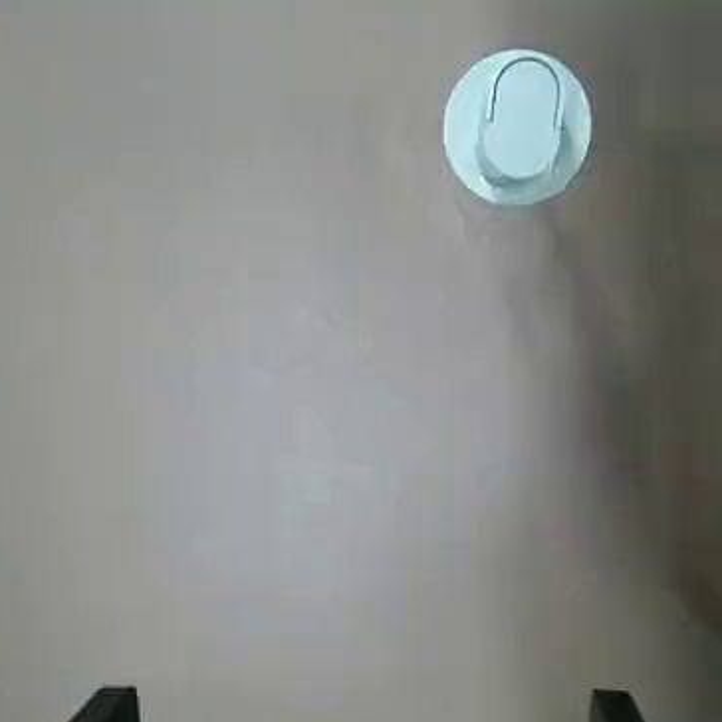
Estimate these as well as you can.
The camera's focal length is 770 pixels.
How wide does the bottle cap measure?

Just about 2.4 inches.

Estimate how far from the lens the bottle cap is.

The camera is 11.5 inches from the bottle cap.

